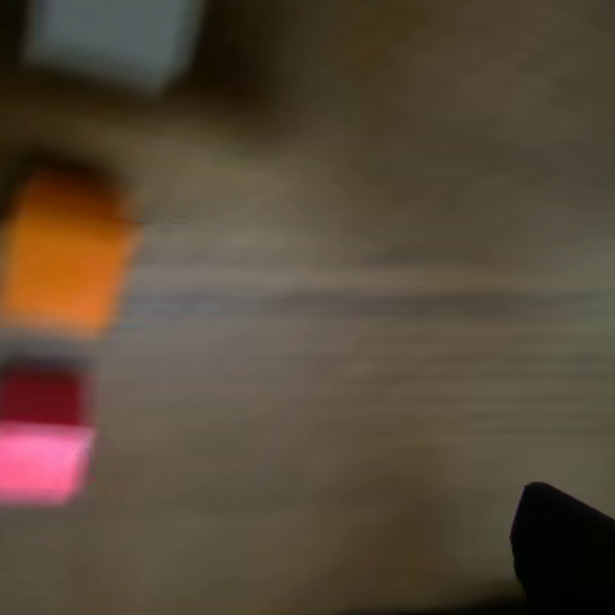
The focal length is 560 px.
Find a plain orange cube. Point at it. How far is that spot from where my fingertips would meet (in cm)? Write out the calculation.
Where the fingertips would meet: pixel (242, 513), depth ≈ 9.6 cm
Plain orange cube: pixel (69, 241), depth ≈ 11.9 cm
Ahead = object depth − fingertip depth = 11.9 − 9.6 = 2.3 cm
Right of the fingertips ≈ -3.7 cm
Down from the fingertips ≈ -5.0 cm
Straight-line distance = √(ahead² + right² + down²) = √(2.3² + (-3.7)² + (-5.0)²) = 6.6 cm
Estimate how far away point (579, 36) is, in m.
0.145
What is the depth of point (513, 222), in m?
0.173
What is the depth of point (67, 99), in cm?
12.7
